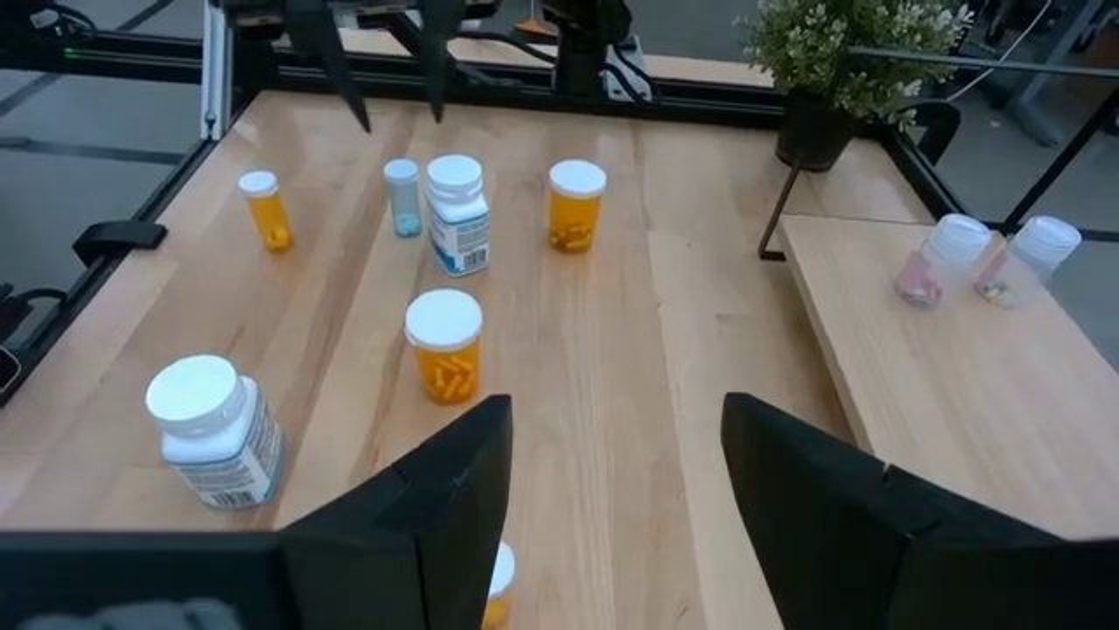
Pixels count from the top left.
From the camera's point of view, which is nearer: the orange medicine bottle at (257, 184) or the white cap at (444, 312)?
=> the white cap
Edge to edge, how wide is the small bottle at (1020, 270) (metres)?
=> 0.034 metres
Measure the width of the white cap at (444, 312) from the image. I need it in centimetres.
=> 4.4 centimetres
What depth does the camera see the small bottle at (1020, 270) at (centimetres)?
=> 39.5 centimetres
